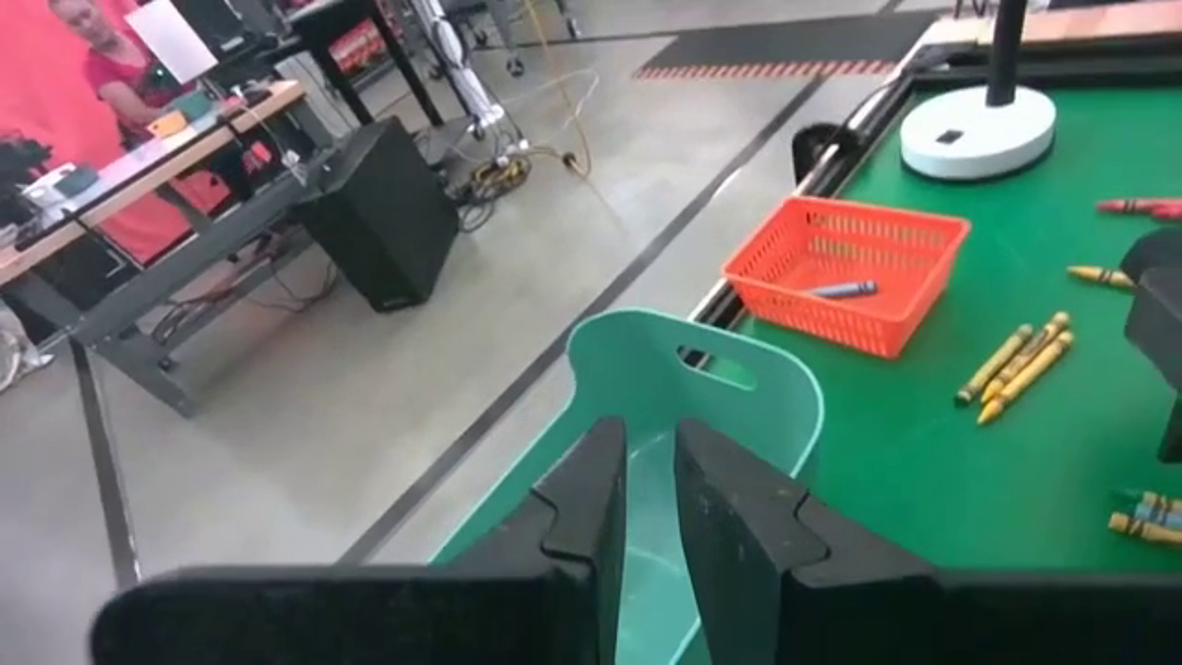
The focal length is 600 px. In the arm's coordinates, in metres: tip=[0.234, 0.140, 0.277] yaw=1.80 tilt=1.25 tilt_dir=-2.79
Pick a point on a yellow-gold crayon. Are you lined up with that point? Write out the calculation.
Yellow-gold crayon: pixel (1061, 320)
Going straight down, the gripper lands: below the image
Gap right in the image ≈ 0.232 m
Gap up in the image ≈ 0.248 m
Image right, in the arm's axes = (cos(yaw), sin(yaw)) = (cos(1.80), sin(1.80)) = (-0.227, 0.974)
Image up, in the arm's axes = (-sin(yaw), cos(yaw)) = (-0.974, -0.227)
Move = gap right × image right + gap up × image up = 0.232 × (-0.227, 0.974) + 0.248 × (-0.974, -0.227) = (-0.294, 0.170) m
Target = tip + move = (0.234, 0.140) + (-0.294, 0.170) = (-0.060, 0.310) m
Distance to move = √((-0.294)² + 0.170²) = 0.340 m
Lined up (within 0.02 m)? 0.340 ≥ 0.02, so no
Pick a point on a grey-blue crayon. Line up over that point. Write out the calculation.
Grey-blue crayon: pixel (868, 287)
Going straight down, the gripper lands: below the image
Gap right in the image ≈ 0.133 m
Gap up in the image ≈ 0.329 m
Image right, in the arm's axes = (cos(yaw), sin(yaw)) = (cos(1.80), sin(1.80)) = (-0.227, 0.974)
Image up, in the arm's axes = (-sin(yaw), cos(yaw)) = (-0.974, -0.227)
Move = gap right × image right + gap up × image up = 0.133 × (-0.227, 0.974) + 0.329 × (-0.974, -0.227) = (-0.351, 0.055) m
Target = tip + move = (0.234, 0.140) + (-0.351, 0.055) = (-0.117, 0.195) m
Distance to move = √((-0.351)² + 0.055²) = 0.355 m
Lined up before moving (within 0.02 m)? 0.355 ≥ 0.02, so no
